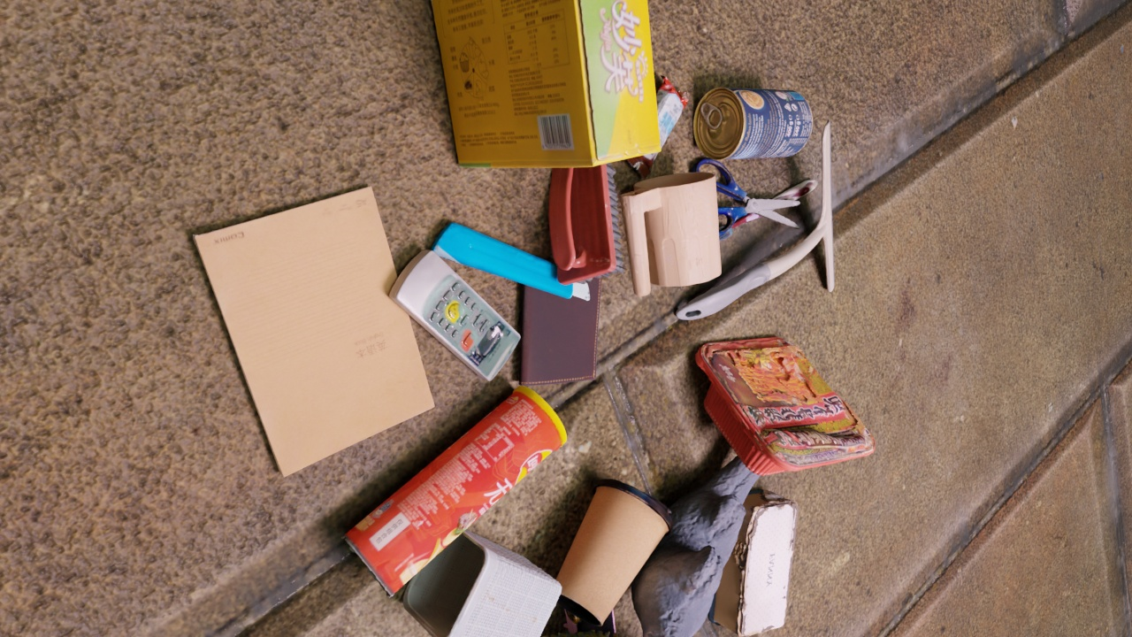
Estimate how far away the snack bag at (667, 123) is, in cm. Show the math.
Edges: (674, 85), (640, 177)
Real size across the line of sight: about 10.2 cm
Size in pixels = sqrt((674 - 640)^2 + (177 - 85)^2) = 98 px
Focal length: about 810 px
Distance = focal length * real size / size in pixels = 810 * 10.2 / 98 = 84.3 cm
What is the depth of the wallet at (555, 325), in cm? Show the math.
Edges: (537, 289), (537, 385)
Real size across the line of sight: about 9.7 cm
Size in pixels = 385 - 289 = 96 px
Distance = focal length * real size / size in pixels = 810 * 9.7 / 96 = 81.8 cm
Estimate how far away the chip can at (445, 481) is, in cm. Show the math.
Edges: (367, 567), (548, 405)
Real size across the line of sight: about 22.3 cm
Size in pixels = sqrt((548 - 367)^2 + (567 - 405)^2) = 243 px
Distance = focal length * real size / size in pixels = 810 * 22.3 / 243 = 74.3 cm
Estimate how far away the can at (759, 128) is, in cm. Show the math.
Edges: (693, 123), (812, 123)
Real size across the line of sight: about 13.0 cm
Size in pixels = 812 - 693 = 119 px
Distance = focal length * real size / size in pixels = 810 * 13.0 / 119 = 88.5 cm
